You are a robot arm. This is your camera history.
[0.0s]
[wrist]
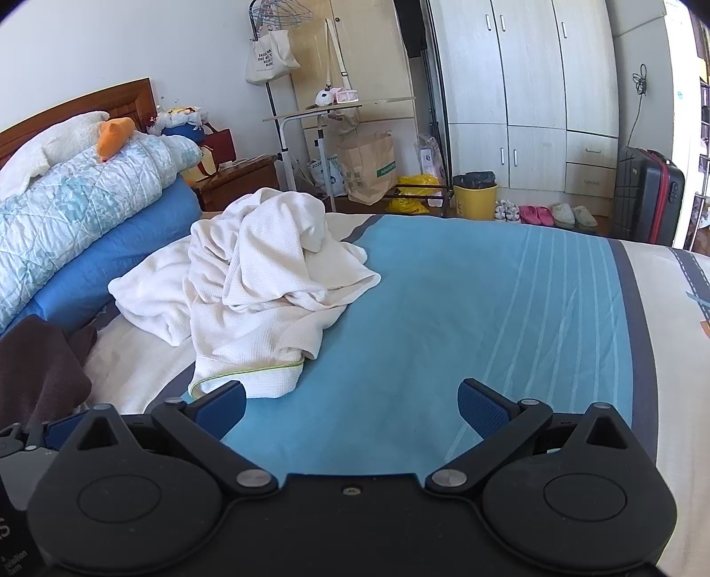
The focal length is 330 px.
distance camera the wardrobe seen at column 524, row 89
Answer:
About 1254 mm
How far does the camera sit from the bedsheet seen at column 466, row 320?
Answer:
About 387 mm
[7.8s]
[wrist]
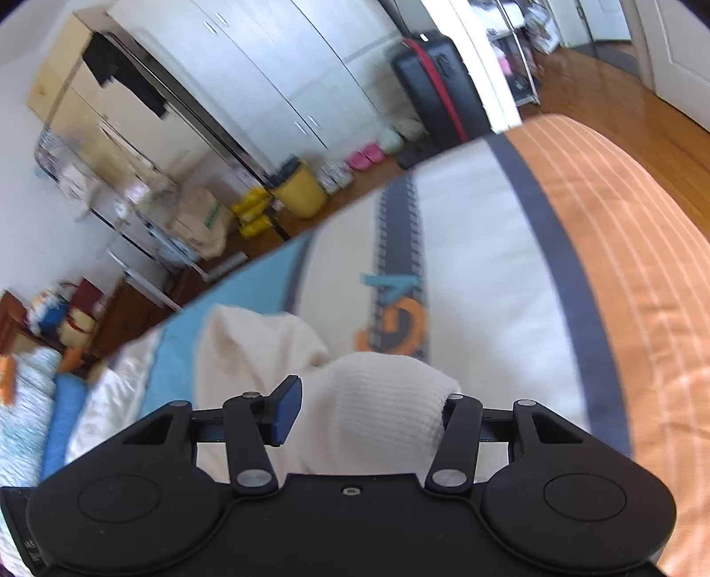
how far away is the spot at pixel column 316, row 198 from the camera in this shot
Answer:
About 1507 mm
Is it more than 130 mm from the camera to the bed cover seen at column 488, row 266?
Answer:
Yes
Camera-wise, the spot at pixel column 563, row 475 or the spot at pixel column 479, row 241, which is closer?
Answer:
The spot at pixel column 563, row 475
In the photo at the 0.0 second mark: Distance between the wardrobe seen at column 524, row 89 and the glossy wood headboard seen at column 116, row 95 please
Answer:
About 1894 mm
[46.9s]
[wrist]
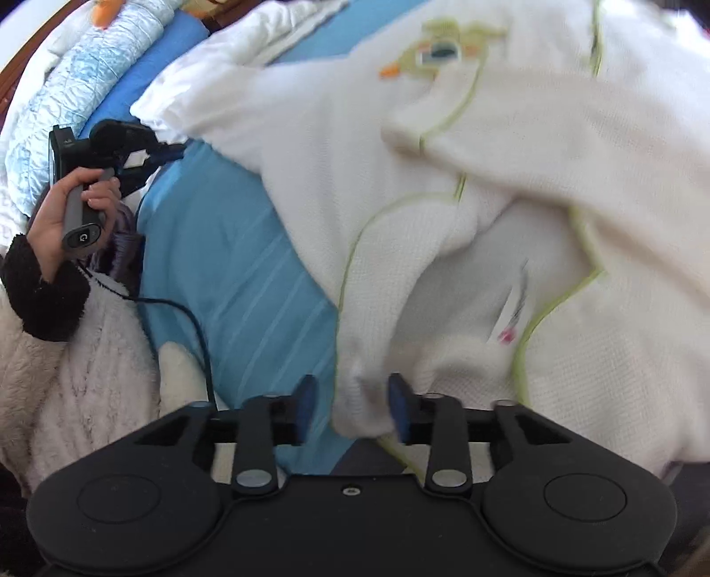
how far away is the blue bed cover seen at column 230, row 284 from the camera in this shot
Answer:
About 245 mm
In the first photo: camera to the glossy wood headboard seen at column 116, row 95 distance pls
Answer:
About 870 mm
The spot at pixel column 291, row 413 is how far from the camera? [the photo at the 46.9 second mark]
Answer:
About 92 mm
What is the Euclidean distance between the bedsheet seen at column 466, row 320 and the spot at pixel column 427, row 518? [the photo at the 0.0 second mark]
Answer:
About 364 mm
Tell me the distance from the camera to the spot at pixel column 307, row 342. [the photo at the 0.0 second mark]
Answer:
About 364 mm
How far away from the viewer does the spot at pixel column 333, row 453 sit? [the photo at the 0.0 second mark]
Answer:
About 279 mm
